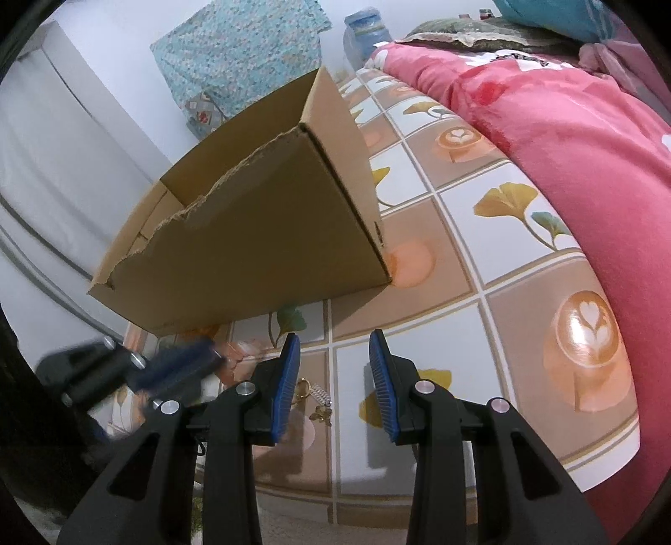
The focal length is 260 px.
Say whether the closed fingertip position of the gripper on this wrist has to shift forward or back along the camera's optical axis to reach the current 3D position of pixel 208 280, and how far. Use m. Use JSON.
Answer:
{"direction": "forward", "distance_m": 0.033}

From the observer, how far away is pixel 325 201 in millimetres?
112

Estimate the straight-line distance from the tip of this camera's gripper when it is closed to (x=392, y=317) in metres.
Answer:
0.043

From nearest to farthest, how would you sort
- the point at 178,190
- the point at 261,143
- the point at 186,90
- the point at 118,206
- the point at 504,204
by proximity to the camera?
1. the point at 504,204
2. the point at 261,143
3. the point at 178,190
4. the point at 118,206
5. the point at 186,90

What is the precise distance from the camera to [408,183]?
0.206 metres

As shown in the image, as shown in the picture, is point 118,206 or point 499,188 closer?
point 499,188

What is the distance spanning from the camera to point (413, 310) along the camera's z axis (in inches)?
5.71

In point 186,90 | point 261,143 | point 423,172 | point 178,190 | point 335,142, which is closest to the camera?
point 335,142

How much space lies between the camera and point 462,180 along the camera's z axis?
172 mm

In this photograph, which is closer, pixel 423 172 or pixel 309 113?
pixel 309 113

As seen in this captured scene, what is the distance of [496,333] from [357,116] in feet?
1.210

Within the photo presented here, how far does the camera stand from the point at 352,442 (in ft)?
0.392

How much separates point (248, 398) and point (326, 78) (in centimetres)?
23.6

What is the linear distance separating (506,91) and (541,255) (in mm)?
201

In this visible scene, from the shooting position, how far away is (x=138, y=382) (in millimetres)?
106

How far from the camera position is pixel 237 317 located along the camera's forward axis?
208 millimetres

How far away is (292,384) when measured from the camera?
0.092 m

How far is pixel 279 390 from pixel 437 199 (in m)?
0.170

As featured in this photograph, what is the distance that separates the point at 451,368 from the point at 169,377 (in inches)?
5.90

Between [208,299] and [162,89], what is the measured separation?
7.401ft

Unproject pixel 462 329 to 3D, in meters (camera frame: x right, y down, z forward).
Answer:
(0.067, 0.027, 0.120)

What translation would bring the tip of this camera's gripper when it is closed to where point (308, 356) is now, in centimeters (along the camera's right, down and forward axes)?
(-1.7, 1.6, 3.6)

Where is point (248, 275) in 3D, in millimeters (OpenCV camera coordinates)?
(-54, -1, 158)

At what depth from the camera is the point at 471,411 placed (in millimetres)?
66

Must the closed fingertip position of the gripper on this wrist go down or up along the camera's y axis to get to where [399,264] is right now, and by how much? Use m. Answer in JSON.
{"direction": "up", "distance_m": 0.045}

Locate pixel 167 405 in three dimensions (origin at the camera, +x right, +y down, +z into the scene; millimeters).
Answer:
(-51, 40, 61)
